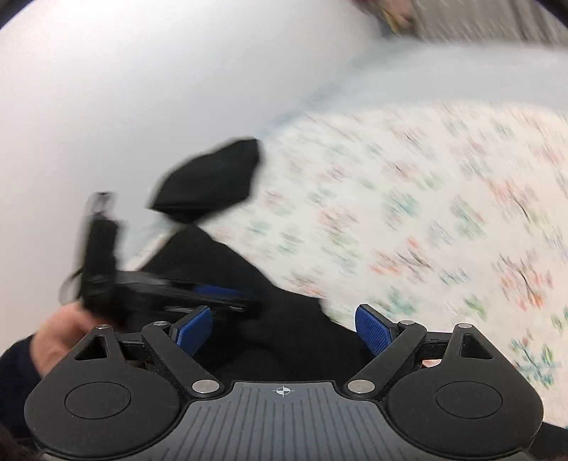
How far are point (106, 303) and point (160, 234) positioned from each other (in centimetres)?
41.9

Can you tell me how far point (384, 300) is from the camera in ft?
0.602

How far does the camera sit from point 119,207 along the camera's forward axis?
1063 millimetres

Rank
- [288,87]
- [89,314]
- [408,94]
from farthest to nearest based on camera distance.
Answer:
[288,87], [408,94], [89,314]

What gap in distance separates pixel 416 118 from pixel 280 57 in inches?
50.22

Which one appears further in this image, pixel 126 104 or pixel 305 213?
pixel 126 104

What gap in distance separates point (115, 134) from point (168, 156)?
0.294 m

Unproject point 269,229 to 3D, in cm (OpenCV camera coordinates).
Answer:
(-2.0, -2.2, 33.8)

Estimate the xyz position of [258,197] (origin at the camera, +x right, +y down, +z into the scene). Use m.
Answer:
(-0.043, -0.079, 0.421)

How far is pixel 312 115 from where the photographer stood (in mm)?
598

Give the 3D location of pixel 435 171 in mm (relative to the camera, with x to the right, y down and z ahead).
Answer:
(161, -80, 241)

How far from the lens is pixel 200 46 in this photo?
3.250ft

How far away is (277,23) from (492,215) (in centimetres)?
161.6

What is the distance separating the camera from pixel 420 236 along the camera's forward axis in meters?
0.202

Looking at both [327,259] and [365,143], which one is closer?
[327,259]

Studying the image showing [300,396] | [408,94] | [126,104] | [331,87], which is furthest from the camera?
[126,104]

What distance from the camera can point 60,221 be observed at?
0.912 m

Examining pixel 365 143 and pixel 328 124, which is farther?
pixel 328 124

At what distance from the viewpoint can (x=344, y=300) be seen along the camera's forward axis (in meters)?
0.204

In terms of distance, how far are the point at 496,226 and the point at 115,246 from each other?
298 mm

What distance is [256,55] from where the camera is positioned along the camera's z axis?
1.158 meters

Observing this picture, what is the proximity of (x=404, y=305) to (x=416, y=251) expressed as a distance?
0.160 ft

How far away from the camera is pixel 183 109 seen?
107.5 cm
